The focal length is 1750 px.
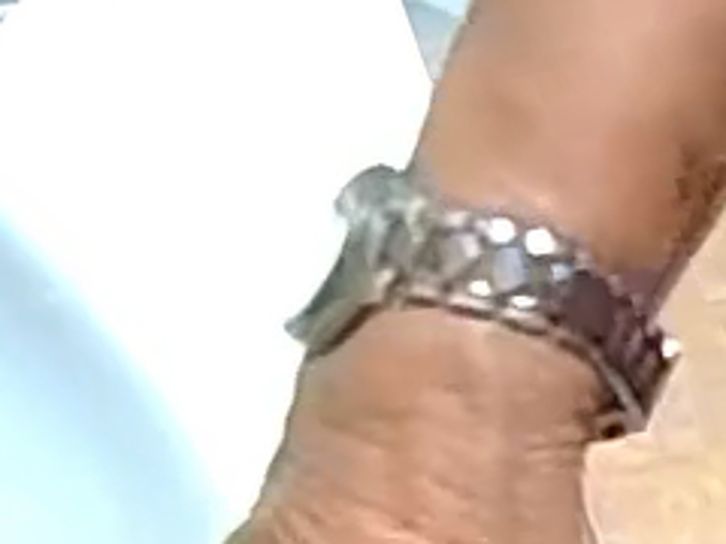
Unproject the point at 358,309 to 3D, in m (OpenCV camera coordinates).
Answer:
(-0.001, 0.005, 0.228)

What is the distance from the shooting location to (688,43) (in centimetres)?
23.5

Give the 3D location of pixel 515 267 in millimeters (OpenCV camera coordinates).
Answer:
(19, -1, 222)

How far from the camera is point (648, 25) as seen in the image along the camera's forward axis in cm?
23.3

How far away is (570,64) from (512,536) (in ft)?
0.20

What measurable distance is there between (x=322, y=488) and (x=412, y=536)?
0.048 ft

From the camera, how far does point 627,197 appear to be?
0.23 metres

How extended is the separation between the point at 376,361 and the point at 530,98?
0.04 meters

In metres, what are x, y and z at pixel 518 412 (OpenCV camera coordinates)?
(0.020, 0.018, 0.220)

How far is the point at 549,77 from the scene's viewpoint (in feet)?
0.75

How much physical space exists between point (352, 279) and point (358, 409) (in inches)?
0.69

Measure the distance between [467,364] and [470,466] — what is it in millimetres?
13

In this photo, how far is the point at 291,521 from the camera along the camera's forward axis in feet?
0.75

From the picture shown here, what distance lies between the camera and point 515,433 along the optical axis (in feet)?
0.72

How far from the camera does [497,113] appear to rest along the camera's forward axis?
23.1cm

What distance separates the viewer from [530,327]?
22.1cm

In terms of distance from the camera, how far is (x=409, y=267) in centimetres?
22.5

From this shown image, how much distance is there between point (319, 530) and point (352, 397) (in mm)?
18
